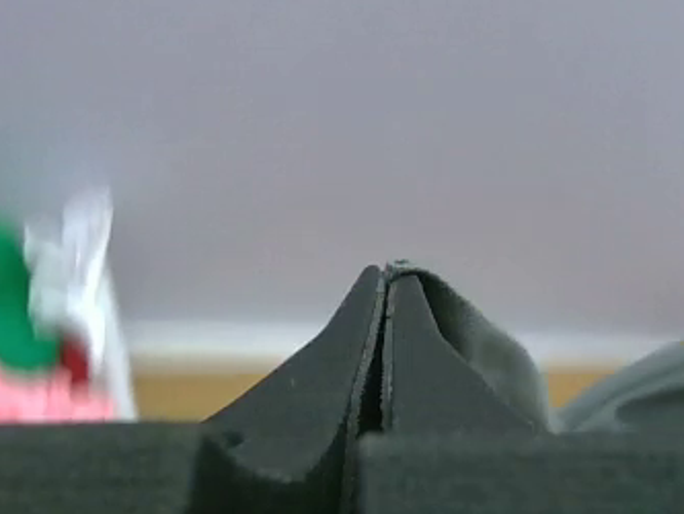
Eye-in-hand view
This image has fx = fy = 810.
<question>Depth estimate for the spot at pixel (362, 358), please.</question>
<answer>10.2 cm</answer>
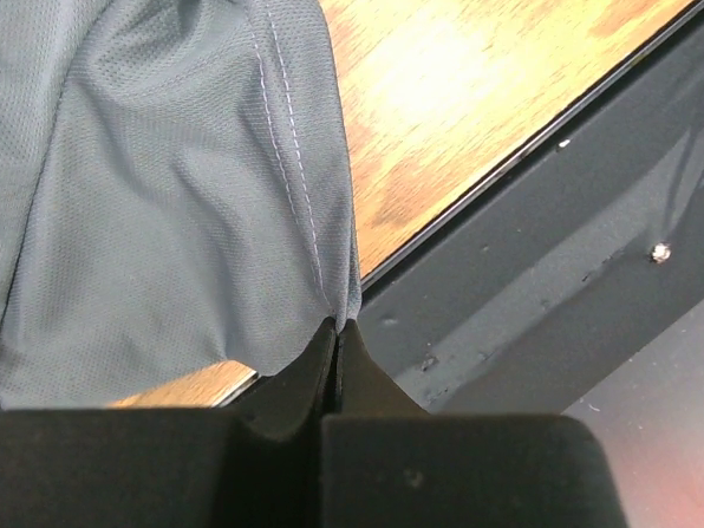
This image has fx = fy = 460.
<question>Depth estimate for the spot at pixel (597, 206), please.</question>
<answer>20.1 cm</answer>
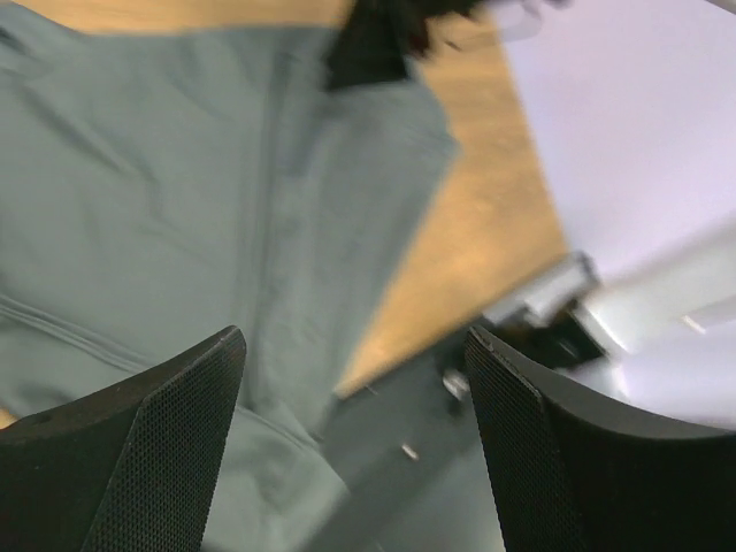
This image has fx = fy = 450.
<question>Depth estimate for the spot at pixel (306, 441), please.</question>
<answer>35.2 cm</answer>
